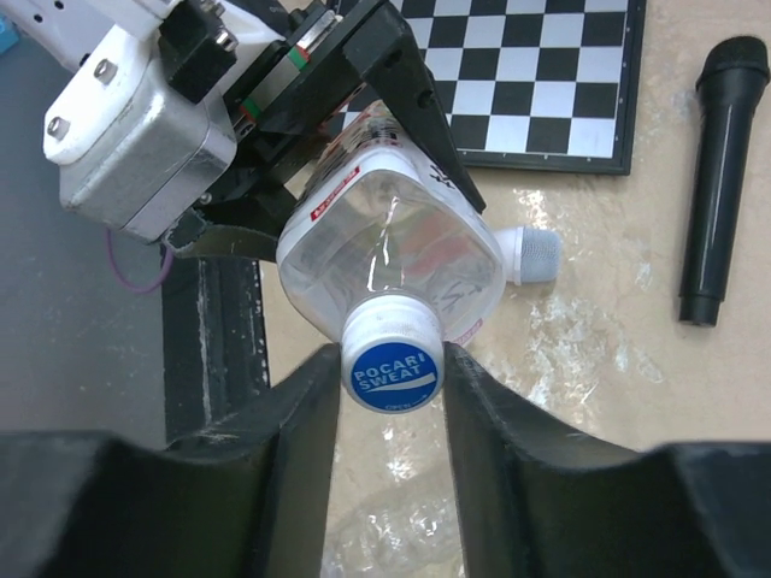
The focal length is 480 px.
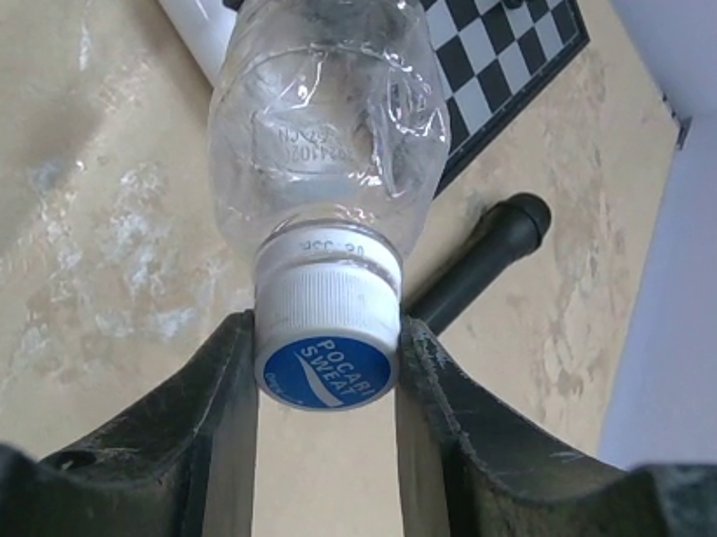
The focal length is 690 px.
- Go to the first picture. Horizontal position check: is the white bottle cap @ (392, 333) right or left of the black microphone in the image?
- left
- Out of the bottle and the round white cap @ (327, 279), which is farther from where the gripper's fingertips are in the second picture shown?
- the bottle
